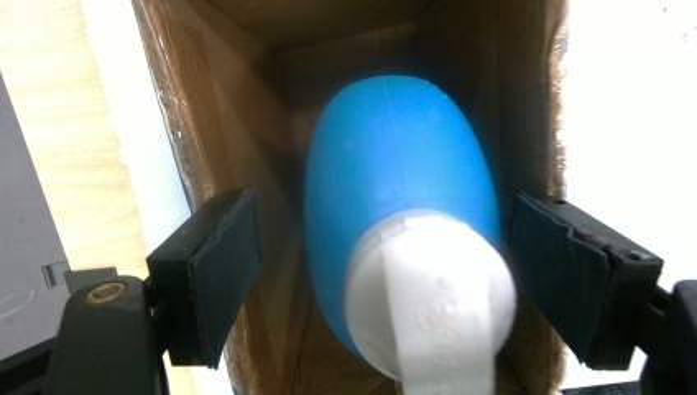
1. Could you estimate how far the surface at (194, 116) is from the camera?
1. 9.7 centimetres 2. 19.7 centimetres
1
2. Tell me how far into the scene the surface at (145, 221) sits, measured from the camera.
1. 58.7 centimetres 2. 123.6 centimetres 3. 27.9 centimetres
3
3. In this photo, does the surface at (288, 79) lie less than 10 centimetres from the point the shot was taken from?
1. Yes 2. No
2
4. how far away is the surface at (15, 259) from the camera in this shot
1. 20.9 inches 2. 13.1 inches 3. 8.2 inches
1
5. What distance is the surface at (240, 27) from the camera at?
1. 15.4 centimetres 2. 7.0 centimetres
1
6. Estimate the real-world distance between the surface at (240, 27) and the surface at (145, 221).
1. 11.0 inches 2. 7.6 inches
2
